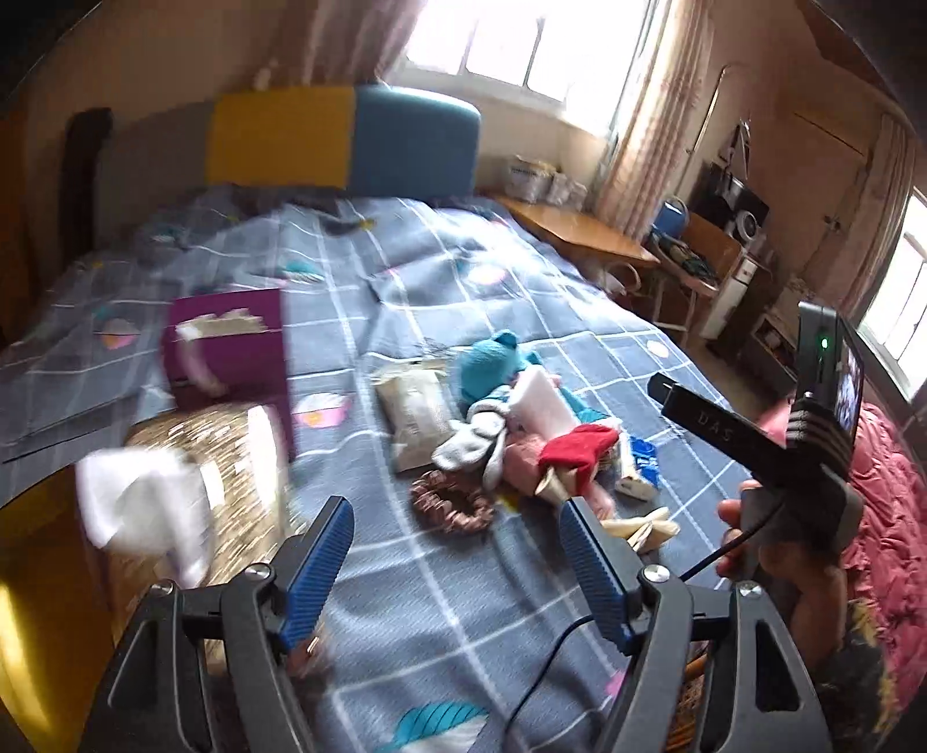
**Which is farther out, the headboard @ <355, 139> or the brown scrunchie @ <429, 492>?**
The headboard.

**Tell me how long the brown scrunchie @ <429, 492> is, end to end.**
About 73mm.

